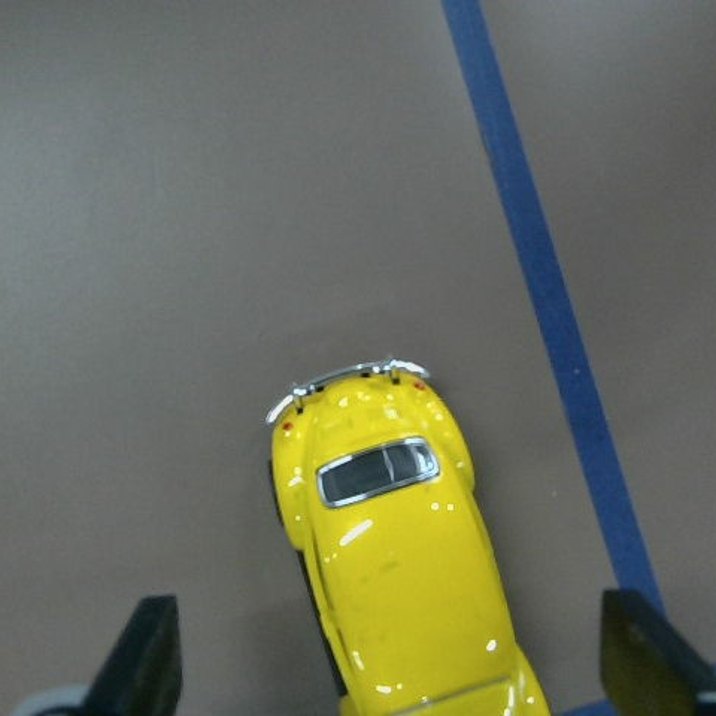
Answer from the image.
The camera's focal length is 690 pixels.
1. From fingertips to the yellow beetle car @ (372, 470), what's the distance?
(A) 0.058 meters
(B) 0.036 meters
(C) 0.022 meters
(D) 0.014 meters
B
